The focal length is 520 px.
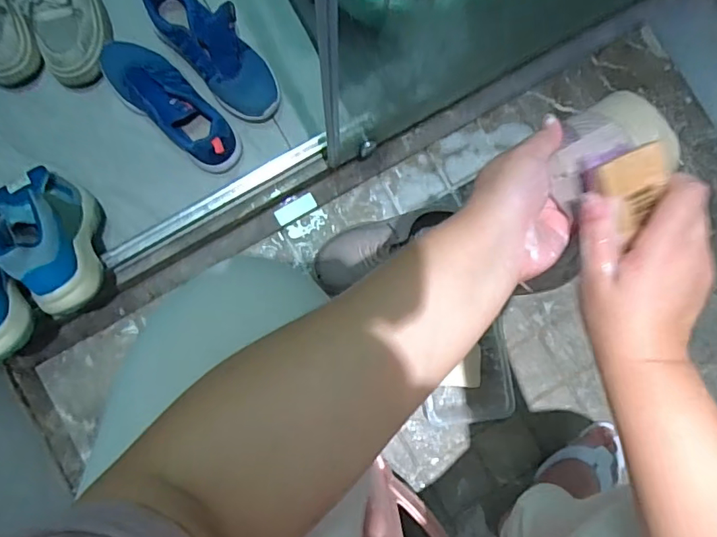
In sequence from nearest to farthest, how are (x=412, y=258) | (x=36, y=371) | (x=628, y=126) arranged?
(x=412, y=258)
(x=628, y=126)
(x=36, y=371)

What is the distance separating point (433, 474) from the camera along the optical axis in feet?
2.77

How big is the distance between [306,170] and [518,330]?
439mm

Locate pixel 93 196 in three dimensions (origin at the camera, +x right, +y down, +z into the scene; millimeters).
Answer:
(-428, -116, 843)

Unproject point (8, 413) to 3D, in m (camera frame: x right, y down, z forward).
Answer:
(-0.553, 0.229, 0.813)

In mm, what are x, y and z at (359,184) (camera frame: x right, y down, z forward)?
(2, -143, 896)

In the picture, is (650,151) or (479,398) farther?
(479,398)

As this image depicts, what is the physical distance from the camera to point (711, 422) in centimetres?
32.4

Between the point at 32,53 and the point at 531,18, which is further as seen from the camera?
the point at 531,18

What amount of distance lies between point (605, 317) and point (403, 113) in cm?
63.5

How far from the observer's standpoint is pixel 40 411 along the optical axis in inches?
33.55

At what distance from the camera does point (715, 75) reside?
0.95 m

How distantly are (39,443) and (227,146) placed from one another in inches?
22.84

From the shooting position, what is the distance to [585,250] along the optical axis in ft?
1.18

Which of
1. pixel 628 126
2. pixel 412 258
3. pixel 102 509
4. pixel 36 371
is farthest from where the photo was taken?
pixel 36 371

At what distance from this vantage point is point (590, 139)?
381 millimetres

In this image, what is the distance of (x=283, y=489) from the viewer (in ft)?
0.83

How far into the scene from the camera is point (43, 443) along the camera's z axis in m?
0.85

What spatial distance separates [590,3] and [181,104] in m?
0.74

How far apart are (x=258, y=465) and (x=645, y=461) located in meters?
0.24

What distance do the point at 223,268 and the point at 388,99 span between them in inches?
23.78

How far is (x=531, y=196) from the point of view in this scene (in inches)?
13.33

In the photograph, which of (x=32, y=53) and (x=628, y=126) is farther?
(x=32, y=53)
